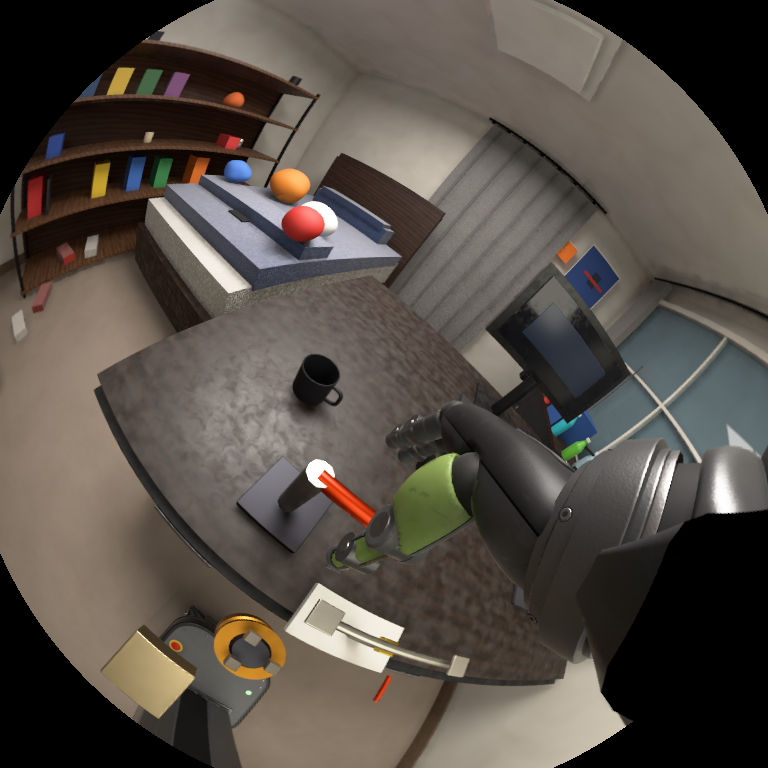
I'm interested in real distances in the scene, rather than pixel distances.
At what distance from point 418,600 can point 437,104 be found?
401.3cm

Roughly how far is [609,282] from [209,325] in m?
3.281

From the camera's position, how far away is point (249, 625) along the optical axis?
0.688ft

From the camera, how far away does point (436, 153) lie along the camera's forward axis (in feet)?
6.540

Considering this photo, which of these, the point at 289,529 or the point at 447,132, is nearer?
the point at 289,529

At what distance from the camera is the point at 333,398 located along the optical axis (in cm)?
68.1

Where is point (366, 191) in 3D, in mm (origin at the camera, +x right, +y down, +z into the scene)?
(-184, -2027, 2124)

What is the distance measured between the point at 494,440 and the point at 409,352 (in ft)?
3.305

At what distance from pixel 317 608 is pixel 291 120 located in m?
4.115

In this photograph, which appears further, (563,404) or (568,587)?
(563,404)

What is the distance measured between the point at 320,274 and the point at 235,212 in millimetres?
689

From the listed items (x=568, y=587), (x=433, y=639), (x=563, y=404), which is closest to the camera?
(x=568, y=587)

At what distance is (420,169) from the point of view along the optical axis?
7.106 feet

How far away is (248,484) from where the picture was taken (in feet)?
1.365

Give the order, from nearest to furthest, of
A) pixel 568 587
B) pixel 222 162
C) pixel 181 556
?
pixel 568 587 < pixel 181 556 < pixel 222 162

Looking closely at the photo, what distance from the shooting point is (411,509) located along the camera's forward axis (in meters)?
0.084

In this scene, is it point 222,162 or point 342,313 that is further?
point 222,162

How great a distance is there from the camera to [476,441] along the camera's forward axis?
0.089 meters

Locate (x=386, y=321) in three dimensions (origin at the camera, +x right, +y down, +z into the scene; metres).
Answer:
(0.011, -0.286, 1.134)

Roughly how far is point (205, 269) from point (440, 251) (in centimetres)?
233.6

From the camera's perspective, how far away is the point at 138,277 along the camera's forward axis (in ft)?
3.852

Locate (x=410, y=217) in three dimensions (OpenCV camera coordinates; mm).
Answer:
(262, -1643, 2115)

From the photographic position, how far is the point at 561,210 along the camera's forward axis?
66.41 inches
